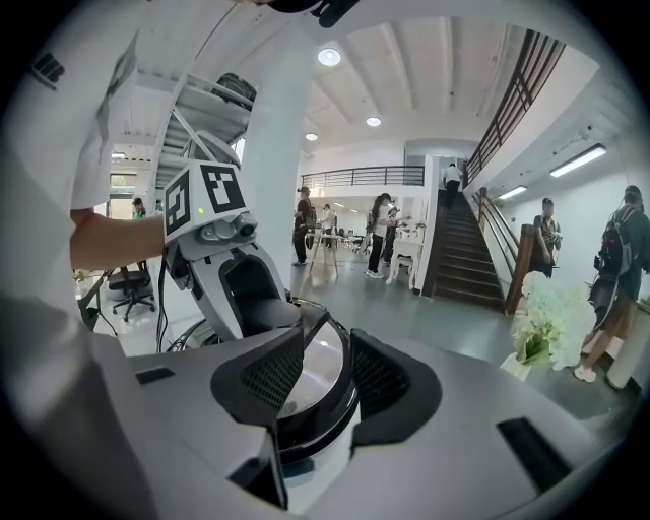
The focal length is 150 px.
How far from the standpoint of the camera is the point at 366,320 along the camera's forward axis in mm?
1524

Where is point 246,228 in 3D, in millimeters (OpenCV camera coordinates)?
(-93, -30, 164)

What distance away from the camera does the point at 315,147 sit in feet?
22.901

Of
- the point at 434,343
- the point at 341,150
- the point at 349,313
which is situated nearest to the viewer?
the point at 434,343

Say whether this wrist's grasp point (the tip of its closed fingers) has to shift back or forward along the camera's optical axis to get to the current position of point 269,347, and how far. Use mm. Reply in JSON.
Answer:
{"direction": "back", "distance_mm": 33}

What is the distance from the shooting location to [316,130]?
6.236m

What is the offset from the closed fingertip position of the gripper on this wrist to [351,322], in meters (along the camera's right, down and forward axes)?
(0.258, 0.644, 1.375)

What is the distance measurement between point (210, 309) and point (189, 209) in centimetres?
8.9

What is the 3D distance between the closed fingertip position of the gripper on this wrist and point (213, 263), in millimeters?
118

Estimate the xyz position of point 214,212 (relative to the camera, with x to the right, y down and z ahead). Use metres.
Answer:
(-0.104, -0.038, 0.121)

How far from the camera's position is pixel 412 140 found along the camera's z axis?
5.210 meters

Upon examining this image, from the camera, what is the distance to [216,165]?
12.5 cm

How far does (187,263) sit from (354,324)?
61.27 inches

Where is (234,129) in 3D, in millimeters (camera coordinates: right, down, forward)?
(-736, -987, 903)

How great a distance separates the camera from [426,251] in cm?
201.1

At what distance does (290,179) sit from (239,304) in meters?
0.822

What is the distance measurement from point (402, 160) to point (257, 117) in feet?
22.355

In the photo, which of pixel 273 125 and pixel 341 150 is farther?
pixel 341 150

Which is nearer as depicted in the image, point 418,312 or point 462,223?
point 418,312

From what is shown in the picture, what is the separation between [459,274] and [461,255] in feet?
1.724

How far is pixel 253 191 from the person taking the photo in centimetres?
68.8

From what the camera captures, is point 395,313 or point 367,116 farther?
point 367,116

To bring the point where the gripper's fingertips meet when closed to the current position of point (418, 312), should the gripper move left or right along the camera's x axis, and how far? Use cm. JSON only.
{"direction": "right", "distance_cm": 112.3}

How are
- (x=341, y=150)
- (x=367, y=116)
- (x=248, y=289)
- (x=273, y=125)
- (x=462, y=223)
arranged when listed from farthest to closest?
(x=341, y=150), (x=367, y=116), (x=462, y=223), (x=273, y=125), (x=248, y=289)

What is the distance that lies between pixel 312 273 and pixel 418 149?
22.693ft

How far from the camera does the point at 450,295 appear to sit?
6.338 feet

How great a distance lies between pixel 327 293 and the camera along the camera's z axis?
209.1 centimetres
